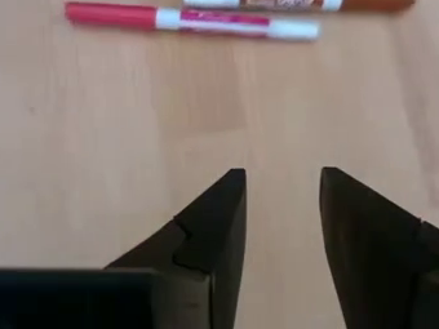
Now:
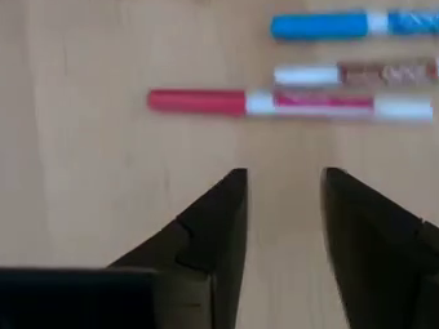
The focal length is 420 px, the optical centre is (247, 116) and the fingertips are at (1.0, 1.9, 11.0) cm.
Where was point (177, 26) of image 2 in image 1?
out of view
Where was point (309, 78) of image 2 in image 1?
out of view
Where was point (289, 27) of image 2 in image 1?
out of view
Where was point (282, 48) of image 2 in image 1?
out of view
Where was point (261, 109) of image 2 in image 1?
[169, 24]
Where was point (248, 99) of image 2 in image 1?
[158, 15]
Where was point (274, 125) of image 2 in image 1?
[180, 38]
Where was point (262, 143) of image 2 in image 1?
[169, 54]
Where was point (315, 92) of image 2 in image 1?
[219, 11]
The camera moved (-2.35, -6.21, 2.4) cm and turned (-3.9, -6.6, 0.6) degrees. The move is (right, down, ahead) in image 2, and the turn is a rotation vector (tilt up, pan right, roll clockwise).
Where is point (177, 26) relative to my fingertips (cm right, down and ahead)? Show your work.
In image 1: out of view, so can't triangulate
Estimated depth: about 21.5 cm
Right of the camera = (x - centre x) * depth / focal length = (177 - 247) * 21.5 / 420 = -3.6 cm
Down from the camera = (y - centre y) * depth / focal length = (26 - 116) * 21.5 / 420 = -4.6 cm
From the fingertips = (right, down, depth) - fingertips = (-3.6, -4.6, 21.5) - (1.0, 1.9, 11.0) = (-4.6, -6.5, 10.5) cm
Between the fingers? no
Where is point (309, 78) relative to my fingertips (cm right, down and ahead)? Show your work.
In image 1: out of view, so can't triangulate
Estimated depth: about 20.4 cm
Right of the camera = (x - centre x) * depth / focal length = (309 - 247) * 20.4 / 420 = 3.0 cm
Down from the camera = (y - centre y) * depth / focal length = (78 - 116) * 20.4 / 420 = -1.8 cm
From the fingertips = (right, down, depth) - fingertips = (3.0, -1.8, 20.4) - (1.0, 1.9, 11.0) = (2.0, -3.7, 9.4) cm
Between the fingers? no
